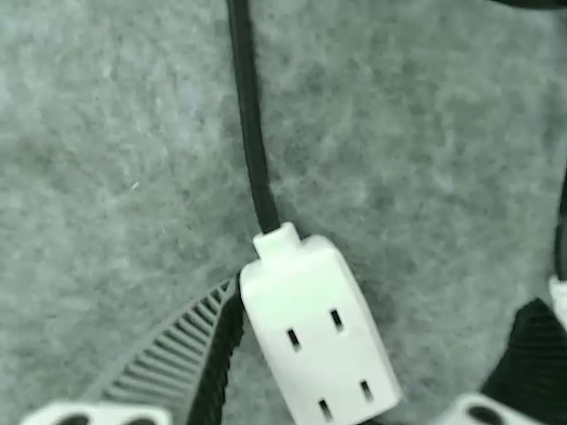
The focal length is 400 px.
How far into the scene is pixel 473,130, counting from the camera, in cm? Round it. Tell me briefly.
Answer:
Somewhere near 9 centimetres.
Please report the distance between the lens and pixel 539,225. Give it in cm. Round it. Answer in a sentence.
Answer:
I'd say 10 centimetres.
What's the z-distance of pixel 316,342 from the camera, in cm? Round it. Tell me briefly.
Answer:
9 centimetres.
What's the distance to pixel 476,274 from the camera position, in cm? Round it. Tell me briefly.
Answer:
Approximately 11 centimetres.
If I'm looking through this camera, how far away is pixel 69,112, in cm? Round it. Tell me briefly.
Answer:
Looks like 8 centimetres.
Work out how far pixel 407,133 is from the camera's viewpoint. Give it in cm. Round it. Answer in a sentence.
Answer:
It's about 9 centimetres away.
